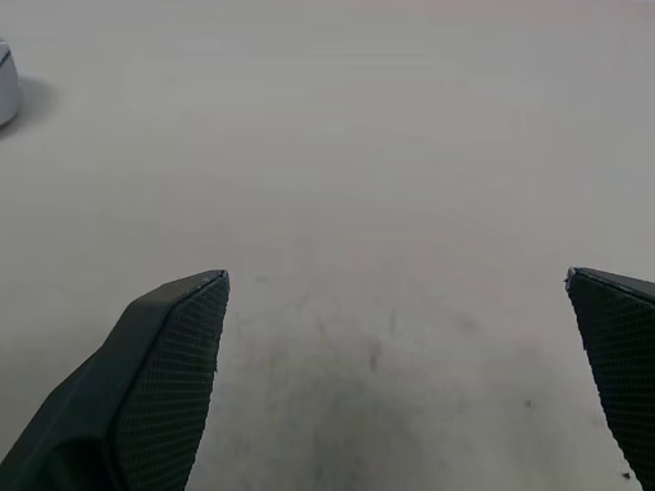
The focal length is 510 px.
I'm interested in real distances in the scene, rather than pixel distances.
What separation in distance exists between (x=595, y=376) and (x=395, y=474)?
0.173ft

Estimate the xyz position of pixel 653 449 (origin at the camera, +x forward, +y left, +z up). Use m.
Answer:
(0.074, -0.049, -0.031)

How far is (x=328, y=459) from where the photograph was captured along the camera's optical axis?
0.399ft

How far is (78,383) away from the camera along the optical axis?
0.064 meters

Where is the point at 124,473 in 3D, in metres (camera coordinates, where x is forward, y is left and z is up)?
(0.061, 0.024, -0.027)

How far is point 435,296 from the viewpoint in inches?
6.38

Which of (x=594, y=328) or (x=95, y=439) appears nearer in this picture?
(x=95, y=439)

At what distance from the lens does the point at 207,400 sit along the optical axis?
92 millimetres

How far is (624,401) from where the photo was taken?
0.269 feet

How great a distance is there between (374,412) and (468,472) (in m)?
0.026

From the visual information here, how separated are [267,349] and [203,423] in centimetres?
5.6

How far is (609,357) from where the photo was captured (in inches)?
3.41

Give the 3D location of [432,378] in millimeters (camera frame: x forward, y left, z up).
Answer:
(140, -29, -37)

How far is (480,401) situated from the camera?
13.3 cm

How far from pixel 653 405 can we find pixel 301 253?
117 millimetres

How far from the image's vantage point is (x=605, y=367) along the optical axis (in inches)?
3.47

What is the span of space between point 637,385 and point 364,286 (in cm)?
9.4

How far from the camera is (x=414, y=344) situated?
14.8 centimetres
